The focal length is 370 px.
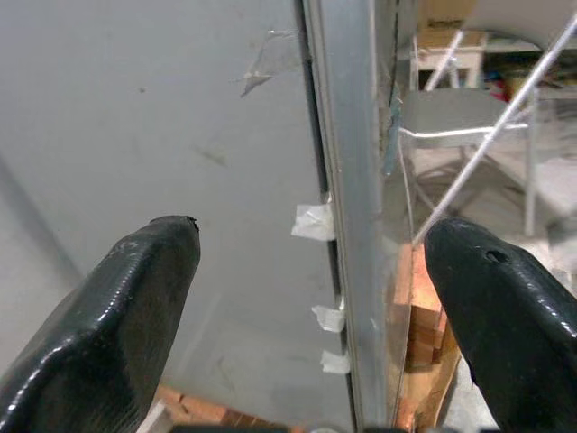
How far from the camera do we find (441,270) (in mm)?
95

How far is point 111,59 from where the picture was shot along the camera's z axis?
31.0cm

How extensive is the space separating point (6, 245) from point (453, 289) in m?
0.648

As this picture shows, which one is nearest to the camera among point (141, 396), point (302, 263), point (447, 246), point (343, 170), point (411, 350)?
point (141, 396)

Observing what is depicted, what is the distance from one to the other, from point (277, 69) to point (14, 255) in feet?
1.745

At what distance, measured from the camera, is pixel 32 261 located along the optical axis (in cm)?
57.3

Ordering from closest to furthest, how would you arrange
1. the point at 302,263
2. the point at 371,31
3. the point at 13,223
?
the point at 371,31
the point at 302,263
the point at 13,223

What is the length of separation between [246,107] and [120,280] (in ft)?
0.785

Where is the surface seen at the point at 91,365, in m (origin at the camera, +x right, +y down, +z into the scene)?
(-0.031, 0.023, 0.056)

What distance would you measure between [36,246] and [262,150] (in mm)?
479

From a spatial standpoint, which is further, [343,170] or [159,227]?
[343,170]

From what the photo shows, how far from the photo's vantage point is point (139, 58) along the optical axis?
0.297 meters

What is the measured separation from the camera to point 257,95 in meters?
0.274

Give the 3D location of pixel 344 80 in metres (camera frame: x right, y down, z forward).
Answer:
(0.036, -0.091, 0.246)

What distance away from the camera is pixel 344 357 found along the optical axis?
44.4 cm

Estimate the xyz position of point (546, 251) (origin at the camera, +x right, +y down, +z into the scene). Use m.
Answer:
(0.807, 0.112, 1.148)

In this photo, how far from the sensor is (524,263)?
2.77 inches

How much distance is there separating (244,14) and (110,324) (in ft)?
0.782

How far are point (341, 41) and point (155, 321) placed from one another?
21.6 centimetres

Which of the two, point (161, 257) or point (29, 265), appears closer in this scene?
point (161, 257)

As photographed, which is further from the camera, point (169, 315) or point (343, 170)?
point (343, 170)

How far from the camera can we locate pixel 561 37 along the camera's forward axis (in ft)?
2.745

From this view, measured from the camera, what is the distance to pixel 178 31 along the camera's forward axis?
26.7cm
